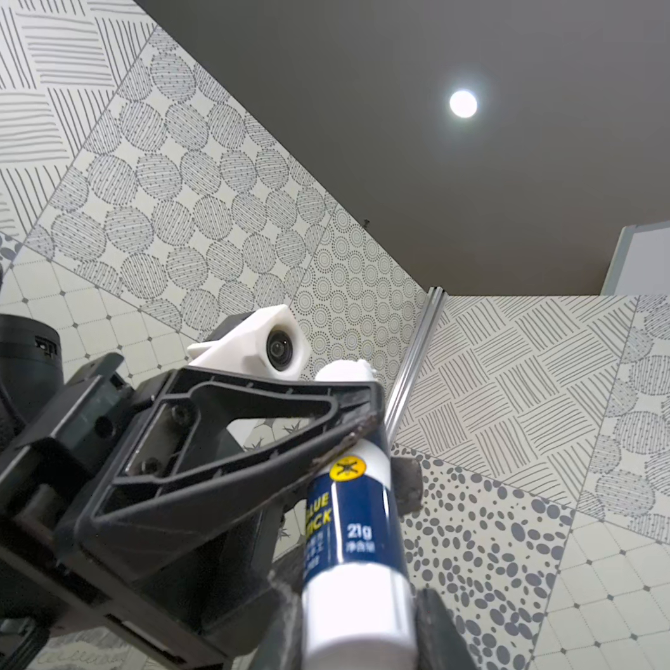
What's the distance between the gripper's fingertips and the glue stick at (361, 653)? -> 1.5 cm
